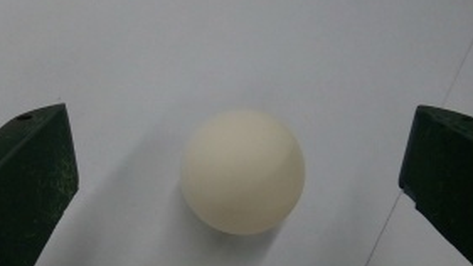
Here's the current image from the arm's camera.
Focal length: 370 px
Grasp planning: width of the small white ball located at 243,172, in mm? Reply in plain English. About 37 millimeters.
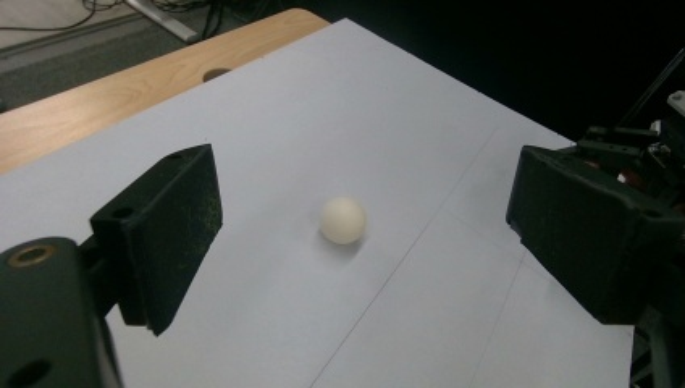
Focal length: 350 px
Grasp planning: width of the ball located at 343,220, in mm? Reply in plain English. About 39 millimeters.
